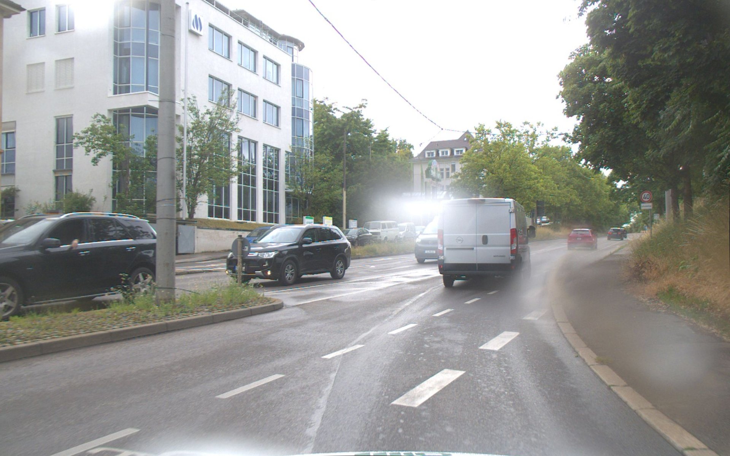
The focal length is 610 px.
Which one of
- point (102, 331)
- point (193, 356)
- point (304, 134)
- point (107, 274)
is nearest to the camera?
point (193, 356)

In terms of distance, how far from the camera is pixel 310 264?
17.9 meters

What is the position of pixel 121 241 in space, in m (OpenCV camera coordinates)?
(-4.96, 0.32, 12.21)

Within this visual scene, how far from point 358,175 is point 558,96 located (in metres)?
35.7

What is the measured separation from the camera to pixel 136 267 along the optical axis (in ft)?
41.4

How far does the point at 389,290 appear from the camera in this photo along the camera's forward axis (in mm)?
15191

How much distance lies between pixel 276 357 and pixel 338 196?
45.1 metres

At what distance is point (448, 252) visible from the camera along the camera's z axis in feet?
49.2

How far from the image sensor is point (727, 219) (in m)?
13.3

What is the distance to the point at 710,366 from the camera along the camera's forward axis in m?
6.53

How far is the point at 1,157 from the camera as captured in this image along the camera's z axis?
28061 millimetres

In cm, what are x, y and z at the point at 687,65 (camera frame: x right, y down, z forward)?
(593, -284, 1149)

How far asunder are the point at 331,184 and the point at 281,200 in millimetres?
4996

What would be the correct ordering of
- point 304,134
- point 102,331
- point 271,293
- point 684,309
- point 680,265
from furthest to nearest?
1. point 304,134
2. point 271,293
3. point 680,265
4. point 684,309
5. point 102,331

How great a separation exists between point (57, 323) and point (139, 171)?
2834cm

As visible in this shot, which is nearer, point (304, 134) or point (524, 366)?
point (524, 366)

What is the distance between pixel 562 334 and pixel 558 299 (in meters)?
3.91

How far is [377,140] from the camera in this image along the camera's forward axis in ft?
226

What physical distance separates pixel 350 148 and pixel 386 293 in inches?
2034

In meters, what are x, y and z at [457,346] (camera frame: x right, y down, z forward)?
(1.16, 1.56, 8.25)

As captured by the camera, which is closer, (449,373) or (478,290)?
(449,373)

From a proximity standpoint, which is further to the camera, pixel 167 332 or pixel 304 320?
pixel 304 320

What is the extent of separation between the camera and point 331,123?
217 feet
